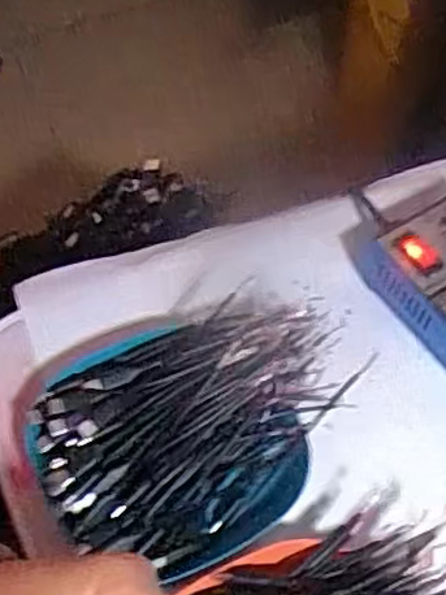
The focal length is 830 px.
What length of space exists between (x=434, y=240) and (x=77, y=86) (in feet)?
3.292

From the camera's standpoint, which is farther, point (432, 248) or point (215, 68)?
point (215, 68)

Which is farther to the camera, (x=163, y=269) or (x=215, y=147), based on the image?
(x=215, y=147)

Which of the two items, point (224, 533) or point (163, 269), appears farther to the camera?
point (163, 269)

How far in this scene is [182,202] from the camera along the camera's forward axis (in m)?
0.654

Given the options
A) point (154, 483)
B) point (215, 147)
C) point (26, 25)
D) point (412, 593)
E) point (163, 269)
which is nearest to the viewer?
point (412, 593)

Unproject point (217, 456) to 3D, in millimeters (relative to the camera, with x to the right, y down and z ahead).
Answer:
(-3, 87, 448)

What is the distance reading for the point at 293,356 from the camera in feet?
1.517

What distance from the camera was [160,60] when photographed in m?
1.427

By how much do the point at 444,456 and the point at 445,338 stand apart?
71mm

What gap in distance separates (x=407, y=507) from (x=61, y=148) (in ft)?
3.790

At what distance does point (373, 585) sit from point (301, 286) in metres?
0.204

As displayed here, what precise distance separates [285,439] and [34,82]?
1094 millimetres

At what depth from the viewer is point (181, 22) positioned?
136.3cm

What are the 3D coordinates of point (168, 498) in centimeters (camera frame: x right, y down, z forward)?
(-2.9, 10.8, 43.7)

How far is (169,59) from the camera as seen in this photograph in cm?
145.0

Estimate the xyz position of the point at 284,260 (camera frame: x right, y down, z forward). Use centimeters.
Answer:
(3.9, -2.3, 53.4)

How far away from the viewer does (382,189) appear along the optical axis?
595mm

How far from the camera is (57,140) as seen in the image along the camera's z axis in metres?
1.477

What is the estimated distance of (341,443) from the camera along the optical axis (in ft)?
1.561

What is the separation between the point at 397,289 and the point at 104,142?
1.053 metres

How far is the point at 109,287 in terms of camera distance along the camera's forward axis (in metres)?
0.539

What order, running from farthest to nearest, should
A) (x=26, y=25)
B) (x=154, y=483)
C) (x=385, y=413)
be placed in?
(x=26, y=25) → (x=385, y=413) → (x=154, y=483)
